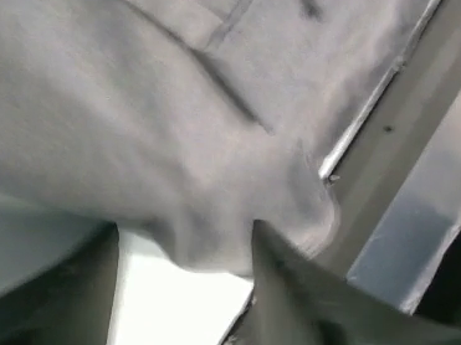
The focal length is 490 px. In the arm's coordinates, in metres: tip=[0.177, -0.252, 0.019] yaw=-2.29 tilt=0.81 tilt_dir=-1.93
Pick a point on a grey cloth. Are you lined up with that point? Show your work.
Grey cloth: at (210, 220)
Where the gripper would land if lowered vertically: (161, 209)
Offset right in the picture: about 0.020 m
Offset up in the picture: about -0.015 m
Picture right, in the arm's axes = (cos(yaw), sin(yaw)) = (cos(-2.29), sin(-2.29)) = (-0.659, -0.752)
Picture up, in the arm's axes = (-sin(yaw), cos(yaw)) = (0.752, -0.659)
Move = offset right * picture right + offset up * picture up = 0.020 * (-0.659, -0.752) + (-0.015) * (0.752, -0.659) = (-0.024, -0.005) m
Goal = tip + move = (0.177, -0.252) + (-0.024, -0.005) = (0.153, -0.257) m
Length of the move = sqrt((-0.024)^2 + (-0.005)^2) = 0.025 m
Lined up (within 0.02 m)? 0.025 >= 0.02, so no
